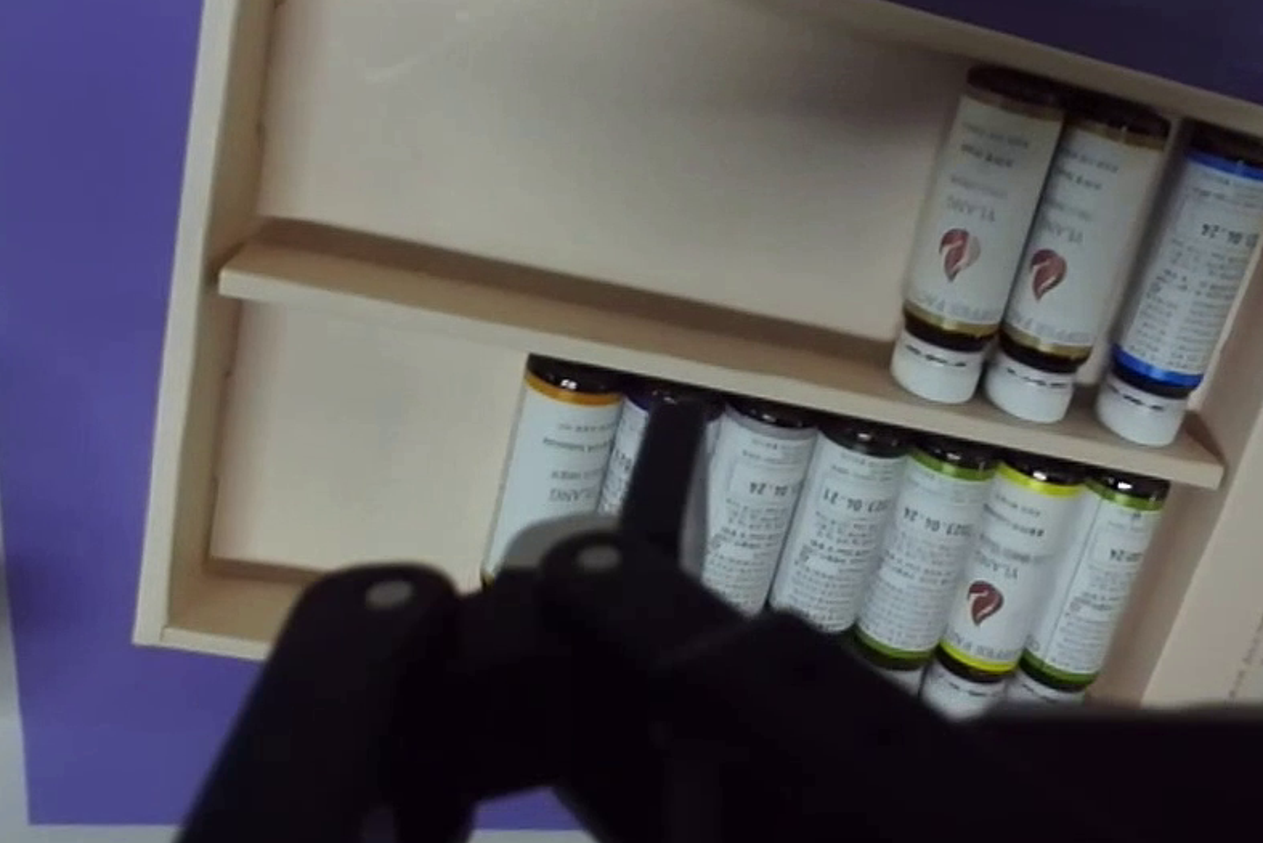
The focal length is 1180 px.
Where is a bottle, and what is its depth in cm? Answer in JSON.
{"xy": [984, 185], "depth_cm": 26.6}
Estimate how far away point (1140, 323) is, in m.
0.288
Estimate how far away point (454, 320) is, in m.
0.257
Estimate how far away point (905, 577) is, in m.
0.299
